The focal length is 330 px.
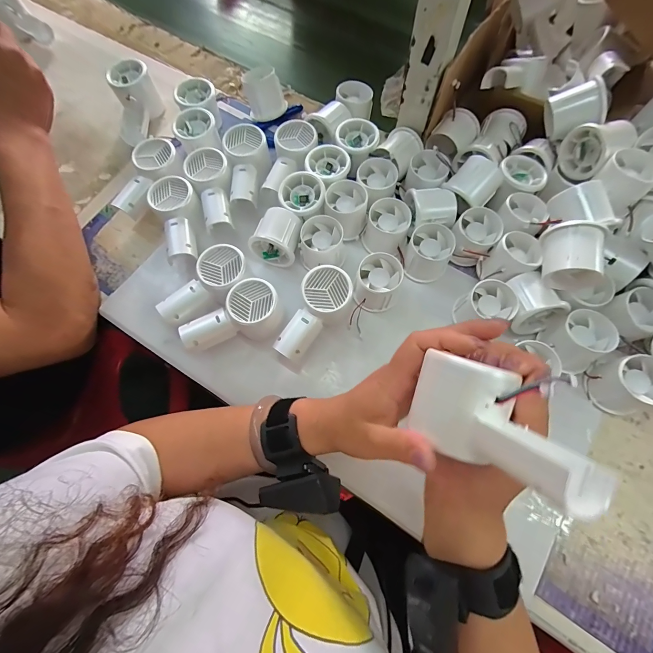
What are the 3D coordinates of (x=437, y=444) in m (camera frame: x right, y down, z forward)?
(0.069, 0.074, 0.205)

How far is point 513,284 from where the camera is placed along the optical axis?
369 mm

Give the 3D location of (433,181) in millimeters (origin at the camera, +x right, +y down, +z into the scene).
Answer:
(135, -183, 418)

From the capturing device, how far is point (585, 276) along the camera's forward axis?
34.4cm

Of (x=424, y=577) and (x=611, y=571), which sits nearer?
(x=424, y=577)

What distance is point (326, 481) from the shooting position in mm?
271

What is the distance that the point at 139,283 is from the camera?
426 millimetres

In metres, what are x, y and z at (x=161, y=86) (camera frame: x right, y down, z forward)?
(-0.252, -0.366, 0.503)

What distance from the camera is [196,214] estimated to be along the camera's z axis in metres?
0.423

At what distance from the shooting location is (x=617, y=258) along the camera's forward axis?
1.187 ft

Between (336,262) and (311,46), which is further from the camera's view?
(311,46)

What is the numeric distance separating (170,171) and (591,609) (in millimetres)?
667

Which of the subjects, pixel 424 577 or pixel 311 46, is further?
pixel 311 46

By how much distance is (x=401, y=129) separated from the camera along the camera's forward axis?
1.449ft

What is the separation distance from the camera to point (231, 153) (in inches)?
17.05

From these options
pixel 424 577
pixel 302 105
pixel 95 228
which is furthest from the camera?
pixel 302 105

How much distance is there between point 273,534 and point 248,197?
37.2 centimetres

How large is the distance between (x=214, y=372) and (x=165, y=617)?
0.253 metres

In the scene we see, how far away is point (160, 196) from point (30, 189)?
0.469 ft

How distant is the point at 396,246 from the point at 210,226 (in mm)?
236

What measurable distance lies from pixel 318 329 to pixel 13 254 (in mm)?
331

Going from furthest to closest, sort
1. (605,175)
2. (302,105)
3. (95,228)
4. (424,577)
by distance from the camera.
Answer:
(302,105)
(95,228)
(605,175)
(424,577)

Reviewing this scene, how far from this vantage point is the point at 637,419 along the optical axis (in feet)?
1.175
